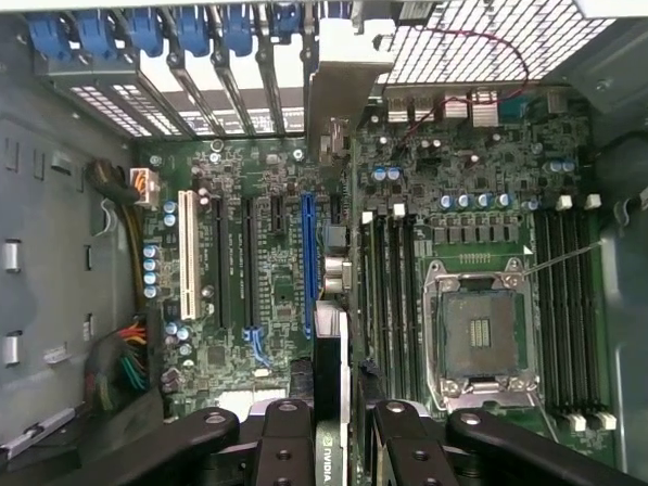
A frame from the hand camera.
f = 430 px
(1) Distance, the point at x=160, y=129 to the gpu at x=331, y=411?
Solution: Straight line: 22.0 cm.
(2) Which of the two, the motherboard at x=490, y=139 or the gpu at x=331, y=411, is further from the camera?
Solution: The motherboard.
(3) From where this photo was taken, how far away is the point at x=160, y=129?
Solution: It's about 27.4 cm away.
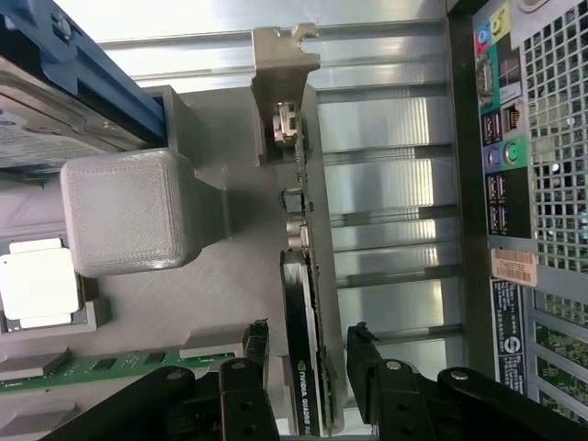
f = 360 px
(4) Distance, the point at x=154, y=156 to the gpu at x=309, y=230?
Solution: Straight line: 8.0 cm.
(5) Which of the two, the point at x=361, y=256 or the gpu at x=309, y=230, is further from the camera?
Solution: The point at x=361, y=256.
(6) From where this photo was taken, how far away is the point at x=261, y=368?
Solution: It's about 10.4 cm away.
